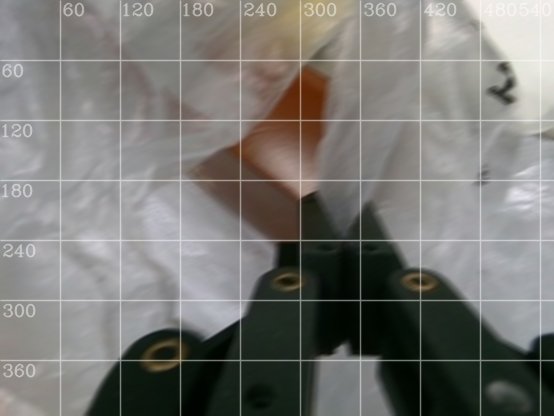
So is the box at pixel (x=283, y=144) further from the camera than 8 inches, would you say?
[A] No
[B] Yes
A
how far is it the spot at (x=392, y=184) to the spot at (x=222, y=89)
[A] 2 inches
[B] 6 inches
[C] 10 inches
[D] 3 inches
D
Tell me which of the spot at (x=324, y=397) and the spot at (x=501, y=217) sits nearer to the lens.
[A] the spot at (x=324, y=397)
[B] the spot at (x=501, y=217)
A
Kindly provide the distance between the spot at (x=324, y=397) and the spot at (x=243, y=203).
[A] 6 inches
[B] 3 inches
B
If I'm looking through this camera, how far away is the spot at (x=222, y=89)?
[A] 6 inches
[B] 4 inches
A
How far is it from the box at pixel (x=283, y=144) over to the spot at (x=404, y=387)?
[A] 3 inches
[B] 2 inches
A
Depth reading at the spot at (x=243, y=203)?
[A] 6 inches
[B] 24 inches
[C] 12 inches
A
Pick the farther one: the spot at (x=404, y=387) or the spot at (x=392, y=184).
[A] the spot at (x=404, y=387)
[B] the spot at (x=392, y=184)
B
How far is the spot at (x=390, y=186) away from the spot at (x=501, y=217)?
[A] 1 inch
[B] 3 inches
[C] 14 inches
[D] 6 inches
B
